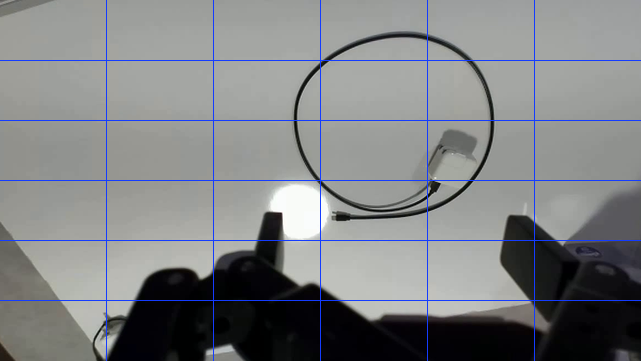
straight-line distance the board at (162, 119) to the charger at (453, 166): 37.3 cm
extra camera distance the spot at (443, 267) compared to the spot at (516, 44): 16.5 cm
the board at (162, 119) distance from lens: 51.6 cm
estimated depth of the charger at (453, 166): 50.7 cm
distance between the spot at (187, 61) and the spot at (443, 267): 46.7 cm
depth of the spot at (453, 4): 44.4 cm
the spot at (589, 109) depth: 49.8 cm
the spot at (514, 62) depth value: 47.2 cm
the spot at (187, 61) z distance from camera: 47.9 cm
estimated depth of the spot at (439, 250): 61.2 cm
